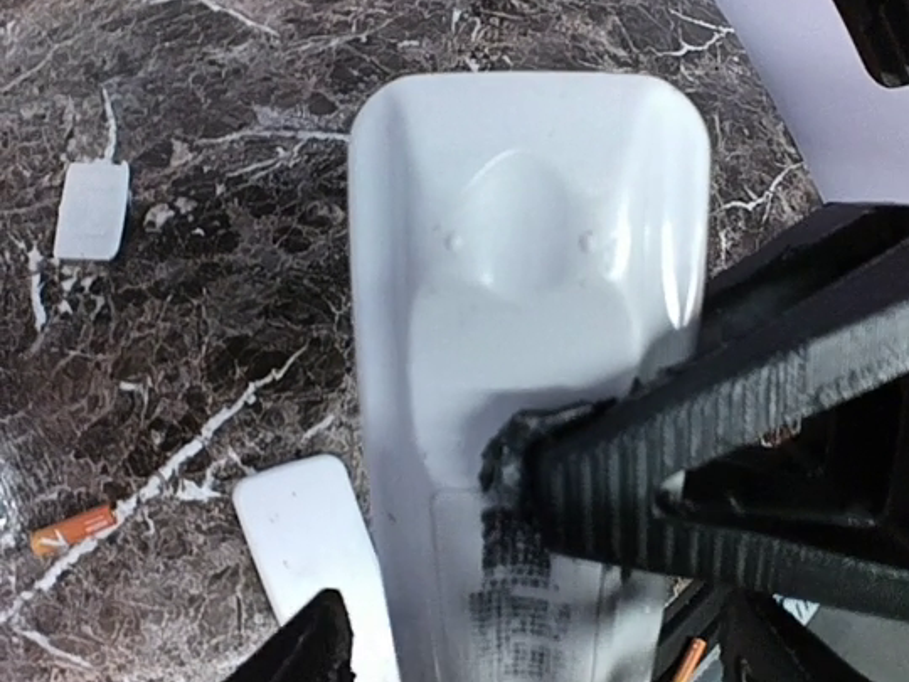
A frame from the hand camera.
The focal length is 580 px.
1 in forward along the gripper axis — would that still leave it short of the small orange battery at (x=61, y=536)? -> Yes.
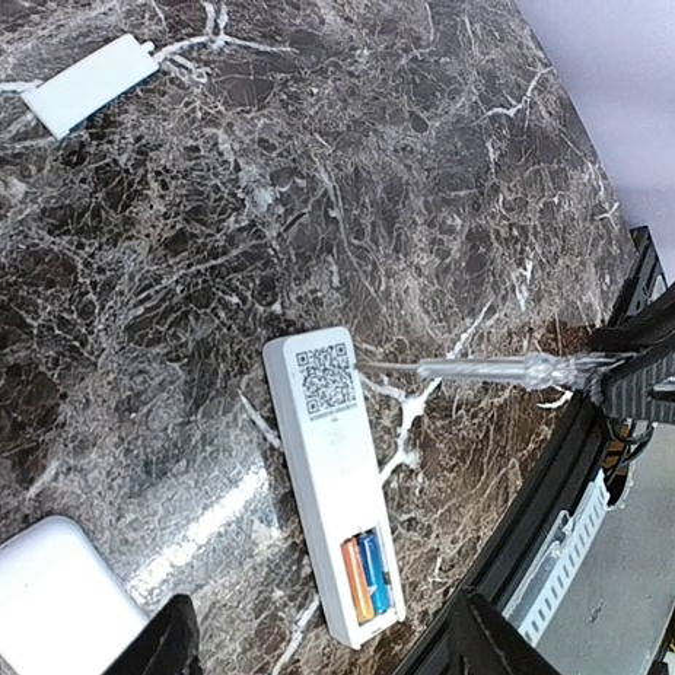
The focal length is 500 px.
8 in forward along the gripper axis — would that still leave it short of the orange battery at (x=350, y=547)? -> No.
